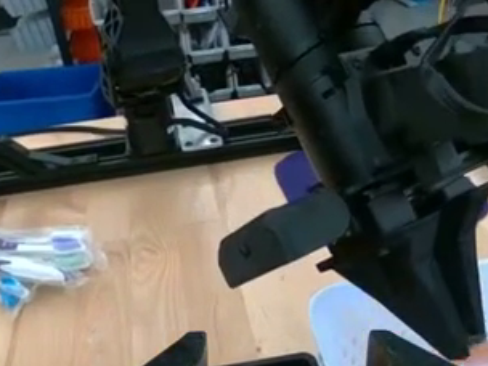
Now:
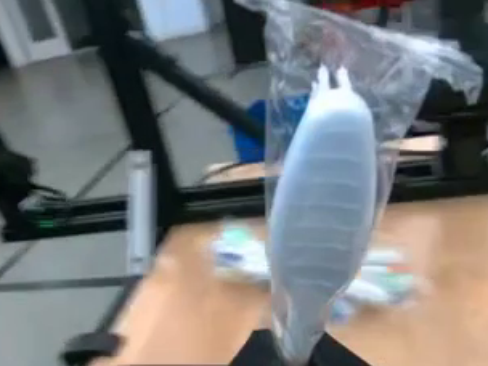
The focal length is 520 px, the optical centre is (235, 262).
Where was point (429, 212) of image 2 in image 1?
[121, 189]
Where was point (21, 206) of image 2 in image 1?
out of view
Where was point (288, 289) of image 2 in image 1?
moved
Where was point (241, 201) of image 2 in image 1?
out of view
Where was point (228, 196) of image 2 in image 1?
out of view
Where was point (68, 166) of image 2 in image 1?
out of view
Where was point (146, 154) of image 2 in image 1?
out of view
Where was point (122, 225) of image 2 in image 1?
out of view
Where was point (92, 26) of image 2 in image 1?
out of view
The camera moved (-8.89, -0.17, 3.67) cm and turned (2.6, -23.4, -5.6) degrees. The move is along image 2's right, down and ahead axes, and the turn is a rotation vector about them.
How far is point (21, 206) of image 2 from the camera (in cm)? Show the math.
Same point in image 1: out of view, so can't triangulate
Depth ≈ 72.1 cm
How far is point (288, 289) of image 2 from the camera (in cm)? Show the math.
Same point in image 1: it moved, so can't triangulate
Depth ≈ 8.8 cm
